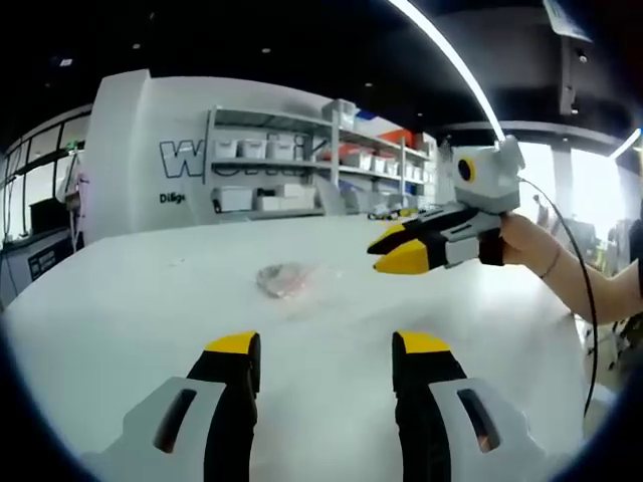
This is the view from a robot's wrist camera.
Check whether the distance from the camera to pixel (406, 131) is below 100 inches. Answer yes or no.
No.
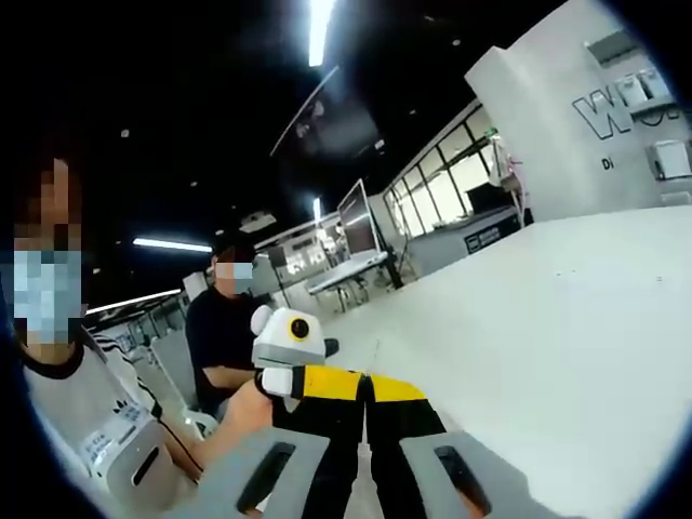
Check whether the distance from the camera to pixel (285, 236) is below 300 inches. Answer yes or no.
Yes.
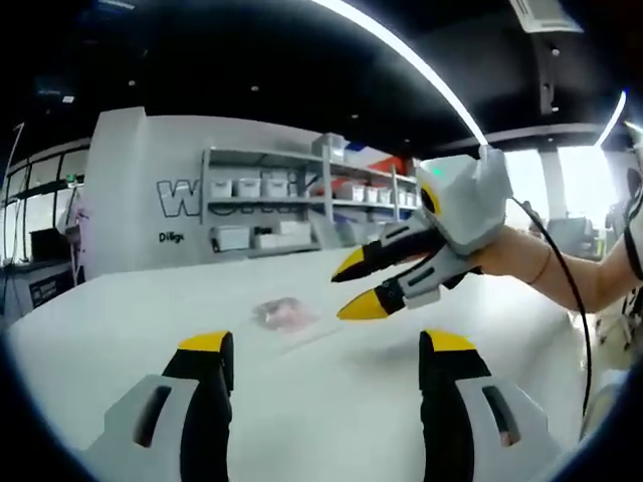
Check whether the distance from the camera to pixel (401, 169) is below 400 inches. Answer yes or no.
Yes.
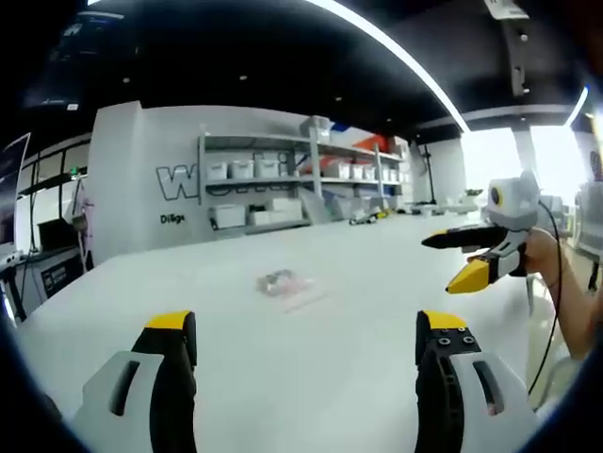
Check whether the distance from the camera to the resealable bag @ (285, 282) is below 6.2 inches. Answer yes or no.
No.
